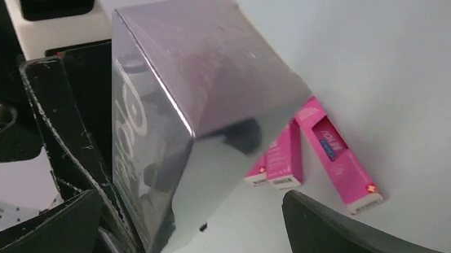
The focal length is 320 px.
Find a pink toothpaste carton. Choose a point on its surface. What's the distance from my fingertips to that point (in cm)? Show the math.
Where the fingertips would meet: at (190, 194), depth ≈ 14.9 cm
Pink toothpaste carton: at (355, 186), depth ≈ 34.1 cm
Forward = object depth - fingertip depth = 34.1 - 14.9 = 19.2 cm
Right of the fingertips ≈ 17.6 cm
Down from the fingertips ≈ 1.4 cm
Total distance = √(forward² + right² + down²) = √(19.2² + 17.6² + 1.4²) = 26.1 cm
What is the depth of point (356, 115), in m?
0.41
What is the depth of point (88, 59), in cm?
19.2
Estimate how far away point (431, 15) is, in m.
0.41
